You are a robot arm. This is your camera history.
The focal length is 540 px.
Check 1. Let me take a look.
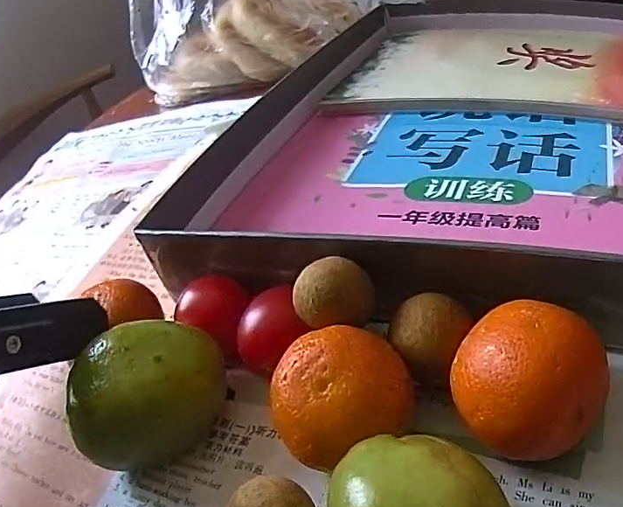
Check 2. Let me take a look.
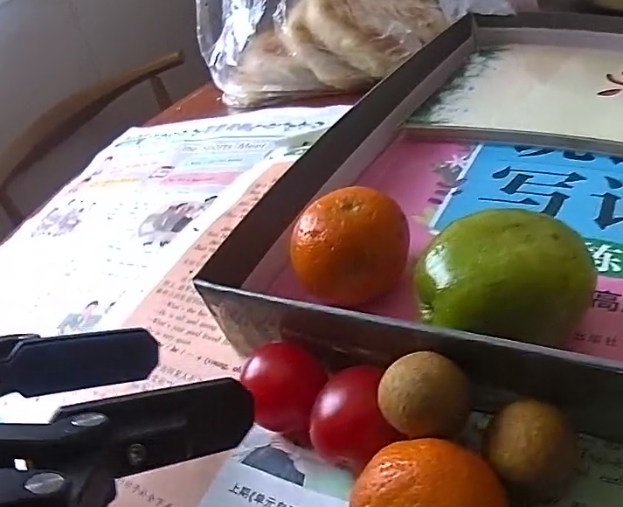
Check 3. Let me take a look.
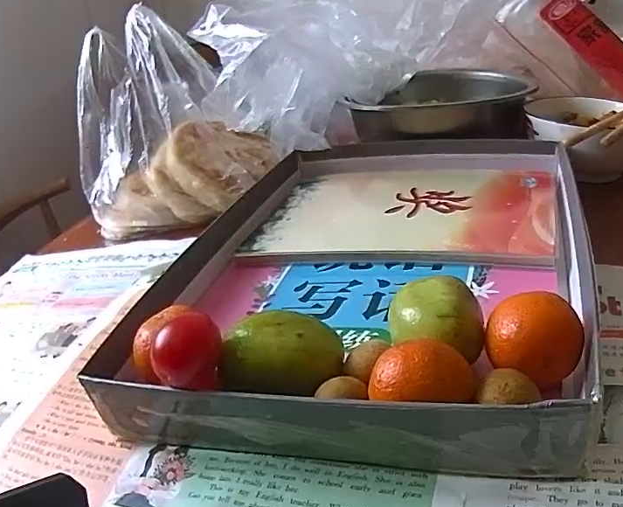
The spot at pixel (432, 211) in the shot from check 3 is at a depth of 350 millimetres.
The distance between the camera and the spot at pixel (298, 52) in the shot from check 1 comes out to 384 millimetres.
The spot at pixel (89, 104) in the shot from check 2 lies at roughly 982 millimetres from the camera.
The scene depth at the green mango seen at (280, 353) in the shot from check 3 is 208 millimetres.
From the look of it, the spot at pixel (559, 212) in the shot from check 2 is 194 millimetres from the camera.
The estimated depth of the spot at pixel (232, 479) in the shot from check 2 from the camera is 159 millimetres.
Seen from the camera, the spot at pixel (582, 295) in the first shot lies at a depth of 131 millimetres.
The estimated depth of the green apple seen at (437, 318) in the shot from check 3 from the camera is 203 millimetres.
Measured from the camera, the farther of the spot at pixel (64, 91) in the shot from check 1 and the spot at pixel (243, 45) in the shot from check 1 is the spot at pixel (64, 91) in the shot from check 1.
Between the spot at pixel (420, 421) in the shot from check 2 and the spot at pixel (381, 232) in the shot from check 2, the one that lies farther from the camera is the spot at pixel (381, 232) in the shot from check 2.
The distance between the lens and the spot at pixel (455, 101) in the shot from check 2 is 280 millimetres.
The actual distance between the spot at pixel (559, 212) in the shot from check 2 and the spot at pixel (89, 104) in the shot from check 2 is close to 998 millimetres.
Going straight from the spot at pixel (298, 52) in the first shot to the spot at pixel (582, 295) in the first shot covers 312 millimetres.
